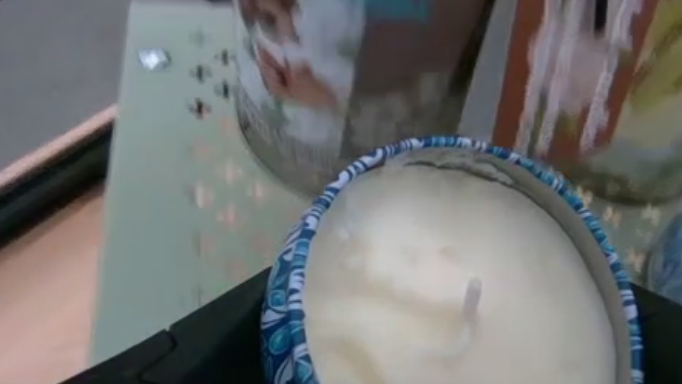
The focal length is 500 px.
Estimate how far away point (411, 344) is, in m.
0.087
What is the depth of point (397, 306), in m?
0.090
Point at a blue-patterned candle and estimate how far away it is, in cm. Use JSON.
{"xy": [452, 307], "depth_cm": 9.2}
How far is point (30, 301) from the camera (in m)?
0.266
